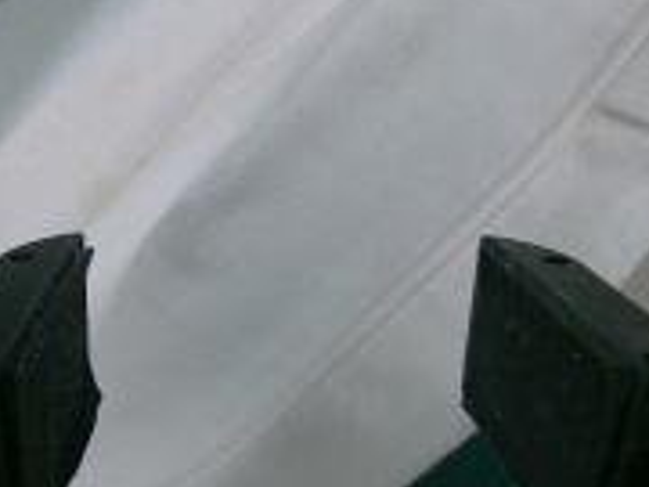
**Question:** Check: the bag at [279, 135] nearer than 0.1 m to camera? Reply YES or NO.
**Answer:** NO

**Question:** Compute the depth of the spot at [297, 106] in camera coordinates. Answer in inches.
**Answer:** about 6.1 in

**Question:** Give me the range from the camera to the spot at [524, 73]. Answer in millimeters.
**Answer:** about 151 mm

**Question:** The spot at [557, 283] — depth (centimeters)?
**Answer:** about 9.2 cm

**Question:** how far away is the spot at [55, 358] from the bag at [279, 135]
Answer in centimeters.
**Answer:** about 8.0 cm

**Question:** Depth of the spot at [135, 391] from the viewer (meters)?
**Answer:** about 0.151 m

